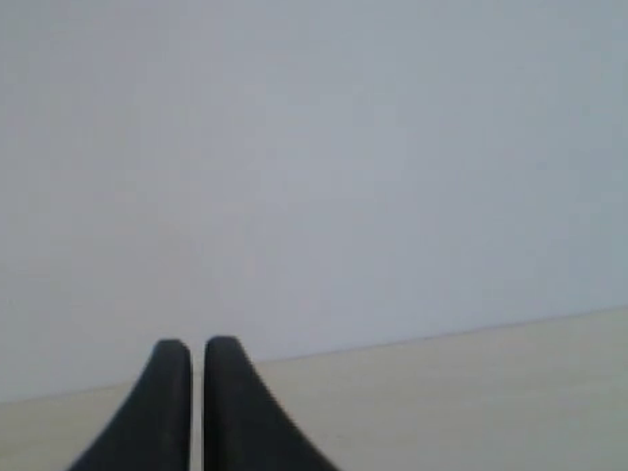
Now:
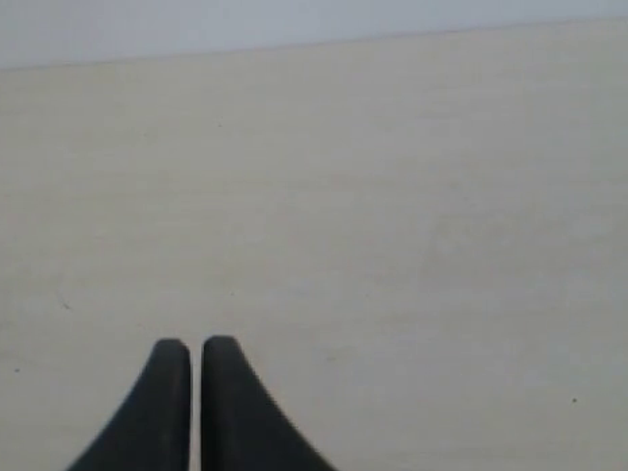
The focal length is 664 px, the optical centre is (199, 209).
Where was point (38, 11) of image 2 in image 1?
[165, 328]
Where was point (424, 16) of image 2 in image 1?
[530, 303]
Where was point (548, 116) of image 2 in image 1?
out of view
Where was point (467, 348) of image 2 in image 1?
out of view
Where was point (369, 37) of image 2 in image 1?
[478, 326]
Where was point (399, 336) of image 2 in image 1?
out of view
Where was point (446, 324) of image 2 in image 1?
out of view
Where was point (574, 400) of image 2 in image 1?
out of view
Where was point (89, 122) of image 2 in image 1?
hidden
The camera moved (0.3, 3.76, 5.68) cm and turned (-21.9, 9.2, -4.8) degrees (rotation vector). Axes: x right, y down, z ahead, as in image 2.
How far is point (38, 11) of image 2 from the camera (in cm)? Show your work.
Same point in image 1: (165, 328)
Lens distortion: small
Corrected for the turn = (165, 328) rotated by (21.9, -9.2, 4.8) degrees = (55, 62)
Parallax in y = 62 - 11 = 51 px
Pixels from centre = 62 - 209 = -147 px
Depth = (focal length * move down - pixels from centre * move ahead) / parallax = (664 * 3.76 - (-147) * 5.68) / 51 = (2496.64 - (-834.96)) / 51 = 3331.6 / 51 = 65.3 cm
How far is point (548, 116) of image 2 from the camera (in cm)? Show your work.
Same point in image 1: out of view, so can't triangulate
Estimated depth ~ 50.7 cm
